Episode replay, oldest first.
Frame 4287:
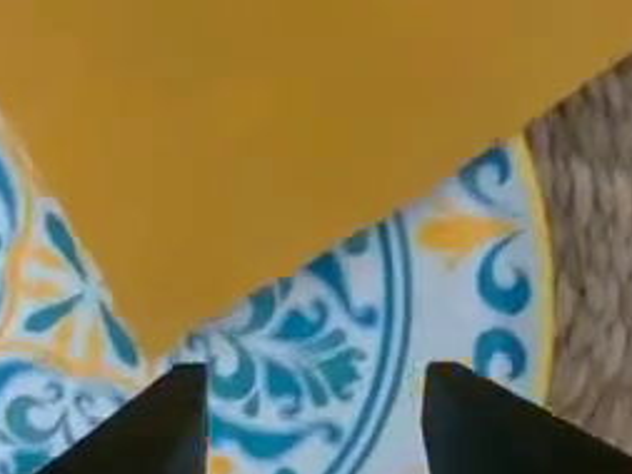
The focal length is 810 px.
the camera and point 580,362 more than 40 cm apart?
nope
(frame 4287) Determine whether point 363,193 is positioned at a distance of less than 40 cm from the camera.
yep
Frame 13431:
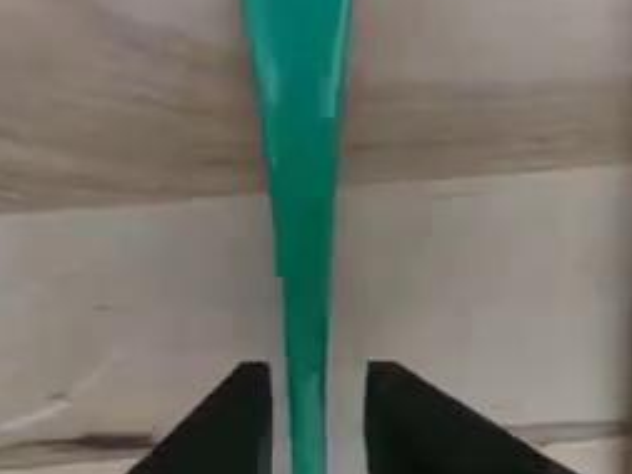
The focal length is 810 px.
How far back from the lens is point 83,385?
About 11.8 cm.
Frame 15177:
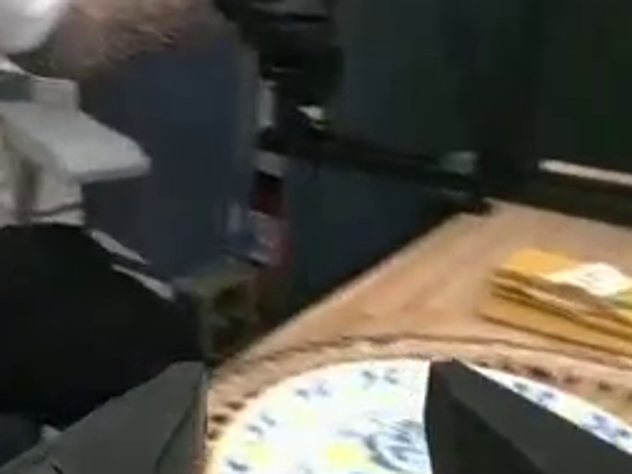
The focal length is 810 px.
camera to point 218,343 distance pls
Roughly 45.6 cm from the viewpoint.
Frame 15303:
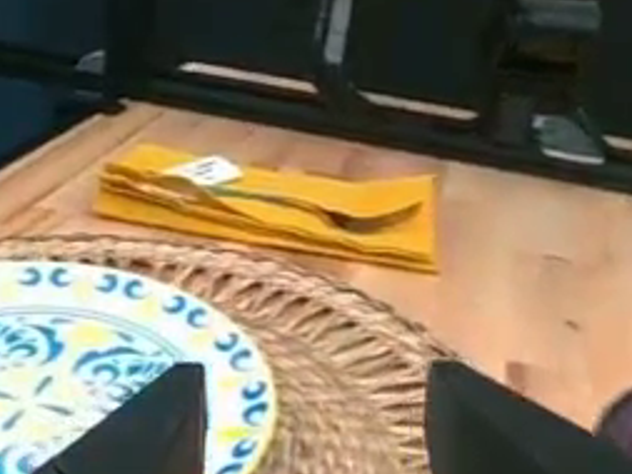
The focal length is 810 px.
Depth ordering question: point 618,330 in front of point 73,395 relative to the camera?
nope
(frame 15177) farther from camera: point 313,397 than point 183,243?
nope
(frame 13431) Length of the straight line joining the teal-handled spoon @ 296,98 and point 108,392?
Close to 5.3 cm.
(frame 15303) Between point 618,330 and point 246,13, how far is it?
My estimate is 110.8 cm.
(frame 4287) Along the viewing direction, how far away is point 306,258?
Estimated at 17.9 cm.
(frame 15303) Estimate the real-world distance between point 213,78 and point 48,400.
Estimated: 53.9 cm.
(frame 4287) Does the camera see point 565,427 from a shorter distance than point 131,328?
yep
